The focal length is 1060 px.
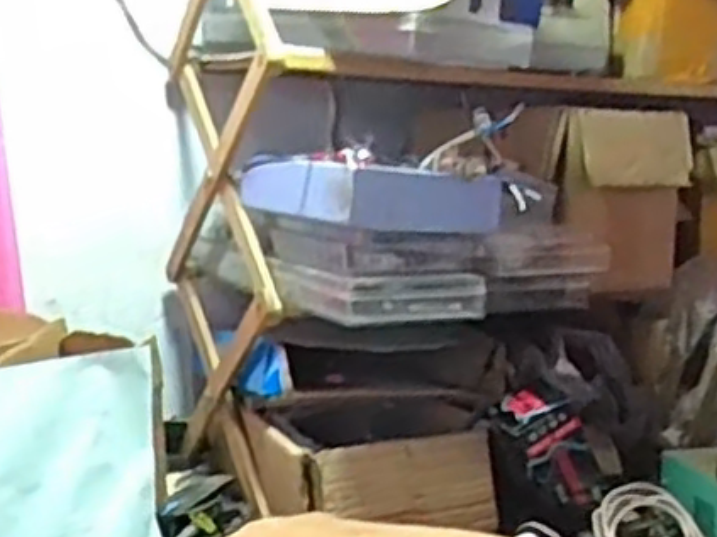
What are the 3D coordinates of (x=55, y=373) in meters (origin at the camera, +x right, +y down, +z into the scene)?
(-0.188, 0.065, 0.669)

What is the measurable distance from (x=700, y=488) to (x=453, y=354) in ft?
0.73

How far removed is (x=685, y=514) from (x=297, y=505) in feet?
0.95

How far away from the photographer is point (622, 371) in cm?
89.4

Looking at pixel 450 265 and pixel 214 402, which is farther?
pixel 214 402

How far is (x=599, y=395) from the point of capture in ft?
2.77

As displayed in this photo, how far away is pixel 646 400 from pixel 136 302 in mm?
465

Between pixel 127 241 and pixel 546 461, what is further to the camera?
pixel 127 241

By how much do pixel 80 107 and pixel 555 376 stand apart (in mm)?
475

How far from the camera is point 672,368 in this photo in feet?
2.94

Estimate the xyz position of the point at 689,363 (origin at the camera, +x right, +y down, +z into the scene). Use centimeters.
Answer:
(28.9, 8.3, 91.8)

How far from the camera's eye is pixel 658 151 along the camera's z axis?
0.84 m

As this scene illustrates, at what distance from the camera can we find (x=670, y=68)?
3.010 ft

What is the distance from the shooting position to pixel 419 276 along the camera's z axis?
2.412 feet

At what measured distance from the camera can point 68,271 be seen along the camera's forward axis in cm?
95.9

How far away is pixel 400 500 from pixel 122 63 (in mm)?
463

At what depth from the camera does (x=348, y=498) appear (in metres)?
0.76

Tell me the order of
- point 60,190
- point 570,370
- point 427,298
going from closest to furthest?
point 427,298 → point 570,370 → point 60,190

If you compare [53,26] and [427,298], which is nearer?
[427,298]

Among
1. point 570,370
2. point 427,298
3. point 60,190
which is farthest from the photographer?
point 60,190

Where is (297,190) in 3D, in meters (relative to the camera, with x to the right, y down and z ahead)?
(-0.043, -0.056, 0.760)

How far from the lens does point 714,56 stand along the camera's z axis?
92.5 cm

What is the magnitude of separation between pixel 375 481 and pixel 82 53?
18.01 inches
